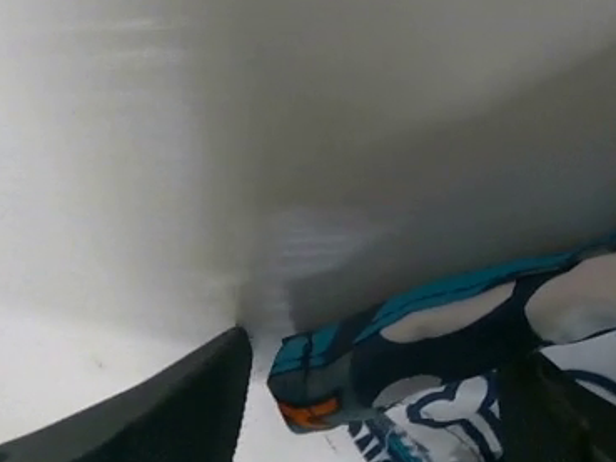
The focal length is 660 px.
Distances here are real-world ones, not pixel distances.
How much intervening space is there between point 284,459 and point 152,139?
102mm

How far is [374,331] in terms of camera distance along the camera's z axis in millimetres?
126

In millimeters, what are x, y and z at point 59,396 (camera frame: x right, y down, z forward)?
(-62, 41, 172)

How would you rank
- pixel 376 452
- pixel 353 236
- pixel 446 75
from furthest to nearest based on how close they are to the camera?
pixel 376 452
pixel 353 236
pixel 446 75

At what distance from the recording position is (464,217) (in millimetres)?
125

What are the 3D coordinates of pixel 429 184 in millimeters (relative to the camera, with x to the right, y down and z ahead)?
(22, -9, 121)

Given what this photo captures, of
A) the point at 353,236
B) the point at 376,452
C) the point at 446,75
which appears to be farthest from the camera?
the point at 376,452

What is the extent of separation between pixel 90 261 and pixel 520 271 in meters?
0.086

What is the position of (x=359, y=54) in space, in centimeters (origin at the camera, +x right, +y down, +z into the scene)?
(0.8, -2.8, 10.7)

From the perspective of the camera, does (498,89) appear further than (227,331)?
No

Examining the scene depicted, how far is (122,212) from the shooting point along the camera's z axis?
5.25 inches

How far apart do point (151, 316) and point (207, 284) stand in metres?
0.017

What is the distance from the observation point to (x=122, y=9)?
4.24 inches

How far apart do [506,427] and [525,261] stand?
1.27 inches

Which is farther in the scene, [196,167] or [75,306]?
[75,306]

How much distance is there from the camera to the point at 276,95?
0.114 metres

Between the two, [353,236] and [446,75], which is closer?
[446,75]

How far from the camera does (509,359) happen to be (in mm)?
118

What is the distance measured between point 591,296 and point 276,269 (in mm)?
64

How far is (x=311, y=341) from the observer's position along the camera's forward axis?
142 mm

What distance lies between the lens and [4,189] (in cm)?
13.2

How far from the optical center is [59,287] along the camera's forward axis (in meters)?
0.148
